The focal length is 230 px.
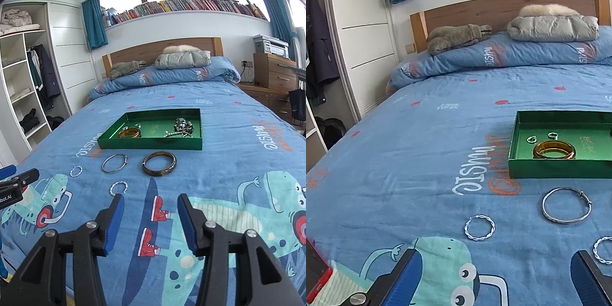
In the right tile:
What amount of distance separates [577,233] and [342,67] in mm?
1576

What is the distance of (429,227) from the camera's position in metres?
0.319

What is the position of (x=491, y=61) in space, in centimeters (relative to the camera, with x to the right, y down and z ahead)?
(17.2, -54.5, 129.2)

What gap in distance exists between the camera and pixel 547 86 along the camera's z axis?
2.734 ft

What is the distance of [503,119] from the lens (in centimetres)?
58.8

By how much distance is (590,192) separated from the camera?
29.5cm

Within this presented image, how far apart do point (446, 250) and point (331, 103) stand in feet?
5.145

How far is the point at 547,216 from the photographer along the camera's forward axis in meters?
0.280

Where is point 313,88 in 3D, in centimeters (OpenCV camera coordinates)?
(-89.2, -42.0, 117.3)

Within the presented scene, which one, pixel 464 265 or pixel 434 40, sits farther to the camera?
pixel 434 40

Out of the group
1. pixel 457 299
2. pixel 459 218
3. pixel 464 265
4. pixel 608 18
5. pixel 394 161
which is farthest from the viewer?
pixel 608 18

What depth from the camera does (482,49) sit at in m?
1.298

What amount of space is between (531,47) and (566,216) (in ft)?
3.965

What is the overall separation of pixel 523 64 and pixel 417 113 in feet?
2.528

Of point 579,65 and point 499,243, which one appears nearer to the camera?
point 499,243

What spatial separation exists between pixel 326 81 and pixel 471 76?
909 mm

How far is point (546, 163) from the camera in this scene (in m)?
0.335

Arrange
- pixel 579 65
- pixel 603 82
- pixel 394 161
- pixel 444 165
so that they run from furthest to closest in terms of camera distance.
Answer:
1. pixel 579 65
2. pixel 603 82
3. pixel 394 161
4. pixel 444 165

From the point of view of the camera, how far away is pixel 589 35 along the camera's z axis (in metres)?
1.092

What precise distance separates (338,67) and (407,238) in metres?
1.431

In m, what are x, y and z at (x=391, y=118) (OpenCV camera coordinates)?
(-0.254, -0.132, 0.845)

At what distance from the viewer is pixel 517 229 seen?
0.917 feet

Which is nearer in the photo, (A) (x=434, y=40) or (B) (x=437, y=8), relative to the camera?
(A) (x=434, y=40)
